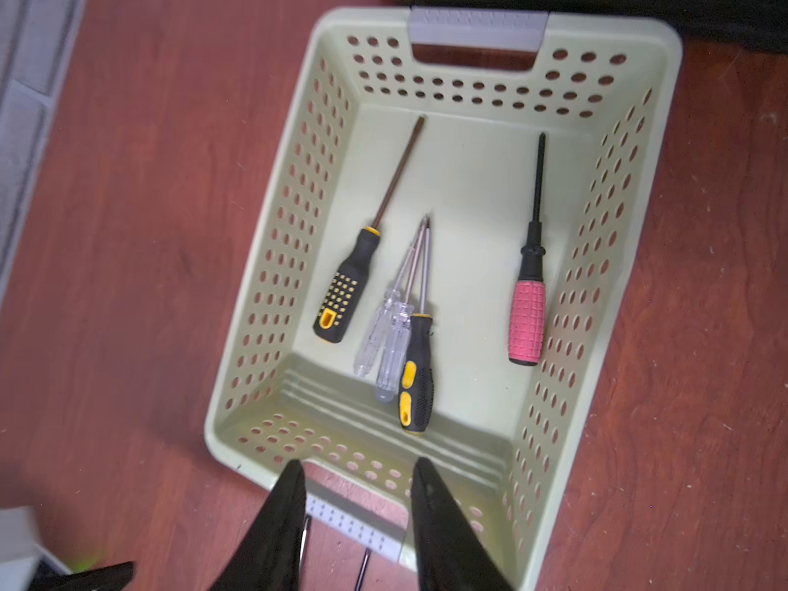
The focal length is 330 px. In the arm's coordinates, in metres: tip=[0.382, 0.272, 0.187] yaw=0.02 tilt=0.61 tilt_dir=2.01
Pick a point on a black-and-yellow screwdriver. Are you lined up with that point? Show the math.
Black-and-yellow screwdriver: at (352, 276)
Spot straight below the gripper: (425, 385)
Offset right in the image ≈ -0.058 m
Offset up in the image ≈ 0.077 m
Image right, in the arm's axes = (cos(yaw), sin(yaw)) = (cos(0.02), sin(0.02)) = (1.000, 0.020)
Image up, in the arm's axes = (-sin(yaw), cos(yaw)) = (-0.020, 1.000)
Move = offset right × image right + offset up × image up = -0.058 × (1.000, 0.020) + 0.077 × (-0.020, 1.000) = (-0.060, 0.076) m
Goal = tip + move = (0.382, 0.272) + (-0.060, 0.076) = (0.322, 0.348) m
Length of the move = √((-0.060)² + 0.076²) = 0.097 m
Lined up (within 0.02 m)? 0.097 ≥ 0.02, so no
